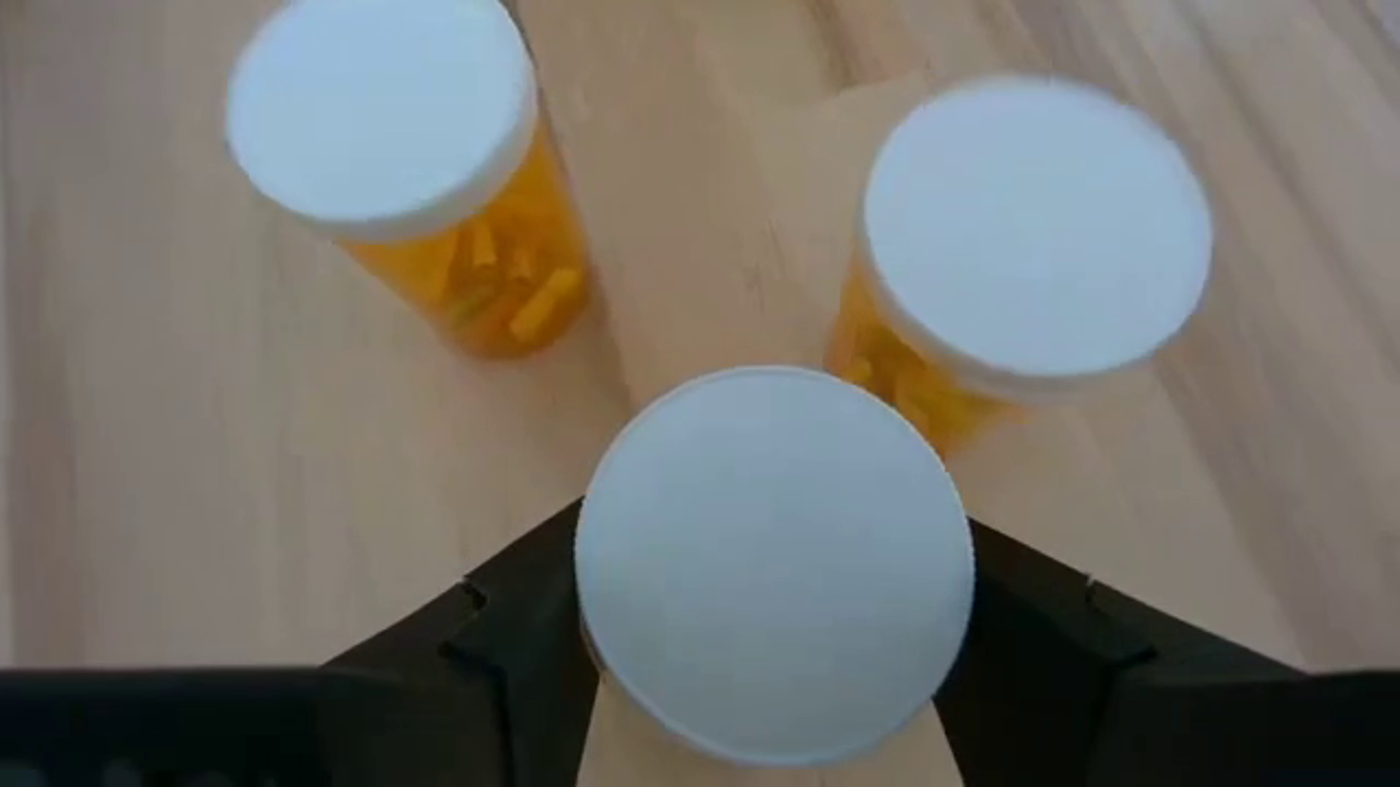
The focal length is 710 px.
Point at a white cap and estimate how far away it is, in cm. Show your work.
Location: (775, 554)
Opposite edges: (576, 567), (972, 567)
Apparent span = 972 - 576 = 396 px
Physical span: about 4.4 cm
Distance = focal length * physical span / apparent span = 710 * 4.4 / 396 = 7.9 cm
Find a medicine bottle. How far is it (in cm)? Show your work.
Location: (1033, 263)
Opposite edges: (928, 101), (1070, 392)
Apparent span = sqrt((1070 - 928)^2 + (392 - 101)^2) = 324 px
Physical span: about 4.5 cm
Distance = focal length * physical span / apparent span = 710 * 4.5 / 324 = 9.9 cm
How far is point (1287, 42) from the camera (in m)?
0.18
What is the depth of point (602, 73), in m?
0.18
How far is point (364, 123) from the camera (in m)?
0.10
